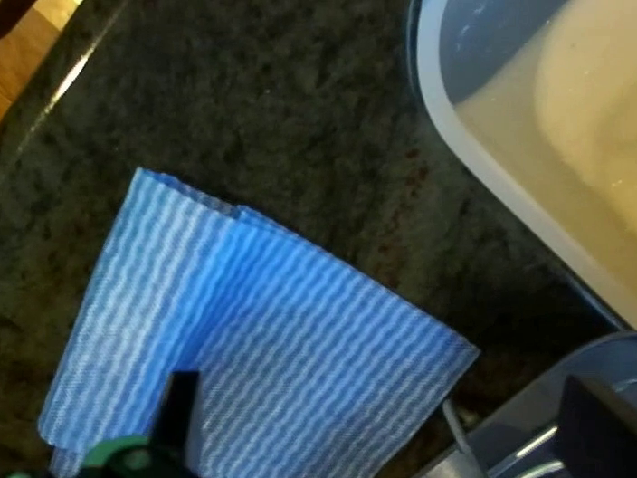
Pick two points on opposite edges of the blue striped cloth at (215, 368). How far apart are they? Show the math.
Physical size: about 17.0 cm
Edges: (79, 313), (403, 444)
Size in pixels = sqrt((403 - 79)^2 + (444 - 313)^2) = 349 px
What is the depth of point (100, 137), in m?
0.288
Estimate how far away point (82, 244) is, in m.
0.308
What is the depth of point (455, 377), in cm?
31.9
